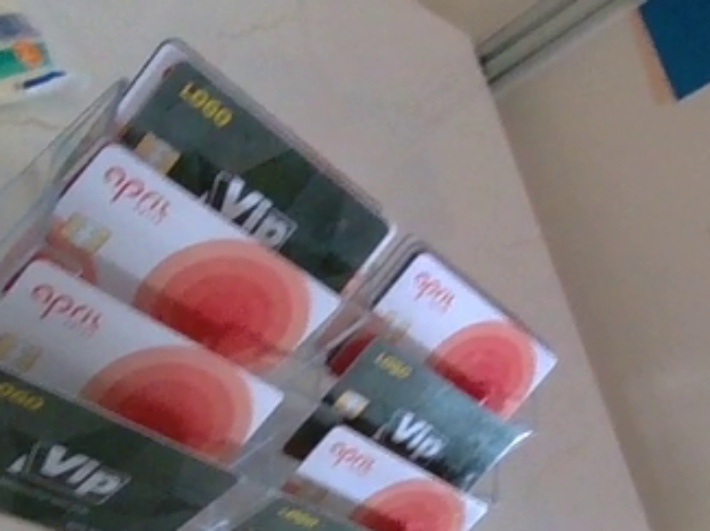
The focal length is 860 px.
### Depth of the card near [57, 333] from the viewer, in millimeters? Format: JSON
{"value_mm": 232}

